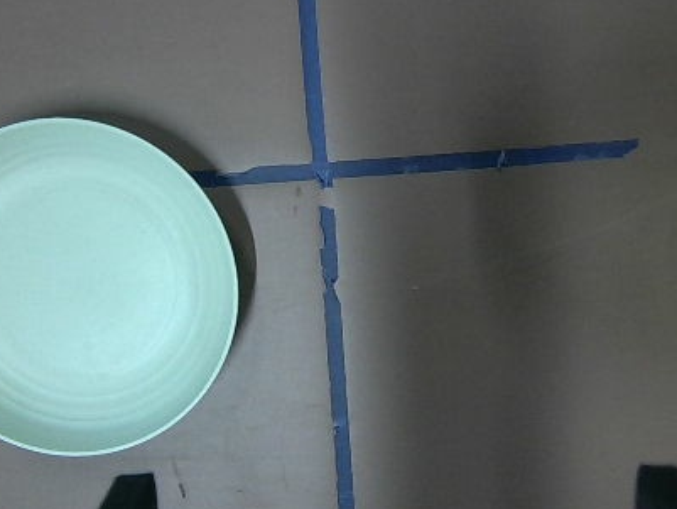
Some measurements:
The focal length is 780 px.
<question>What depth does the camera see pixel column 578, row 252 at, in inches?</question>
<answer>18.4 inches</answer>
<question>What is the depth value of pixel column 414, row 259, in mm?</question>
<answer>471 millimeters</answer>
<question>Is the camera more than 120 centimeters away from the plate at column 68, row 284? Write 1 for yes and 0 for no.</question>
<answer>0</answer>
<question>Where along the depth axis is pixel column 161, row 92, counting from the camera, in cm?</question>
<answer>45.8 centimeters</answer>
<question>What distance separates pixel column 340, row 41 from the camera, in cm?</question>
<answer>44.9 centimeters</answer>
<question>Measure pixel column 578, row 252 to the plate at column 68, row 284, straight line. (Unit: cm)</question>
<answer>30.8 centimeters</answer>
